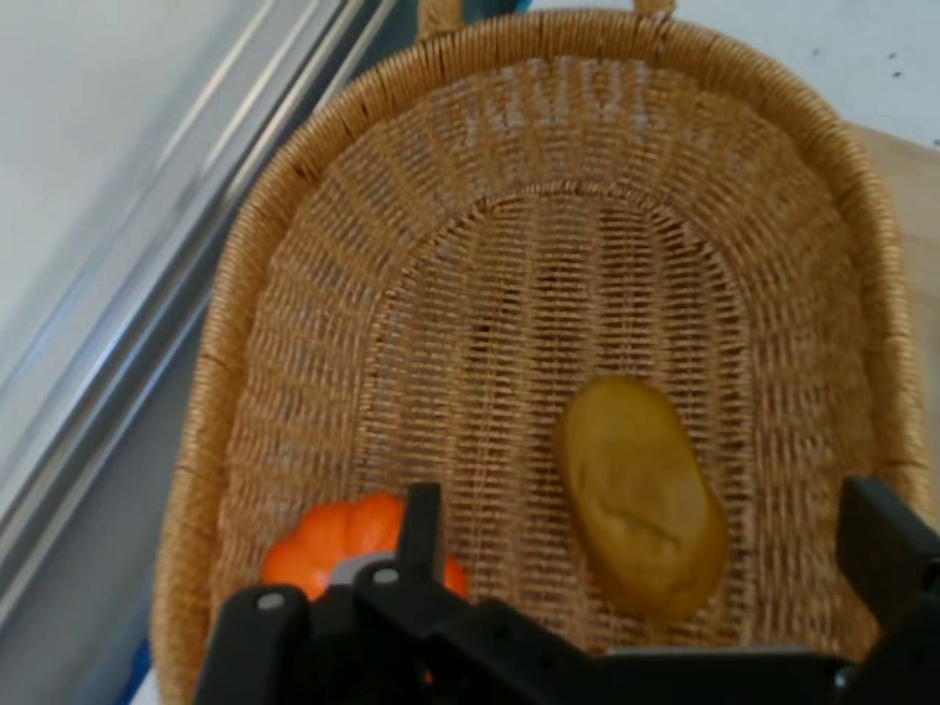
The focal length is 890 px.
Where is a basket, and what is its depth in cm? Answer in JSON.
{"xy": [263, 323], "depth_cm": 39.3}
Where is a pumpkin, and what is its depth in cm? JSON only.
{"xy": [332, 547], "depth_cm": 33.6}
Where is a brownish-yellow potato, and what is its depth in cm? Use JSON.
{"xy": [638, 494], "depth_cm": 32.5}
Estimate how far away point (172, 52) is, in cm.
54.7
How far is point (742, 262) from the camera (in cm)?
39.3
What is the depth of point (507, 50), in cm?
39.8
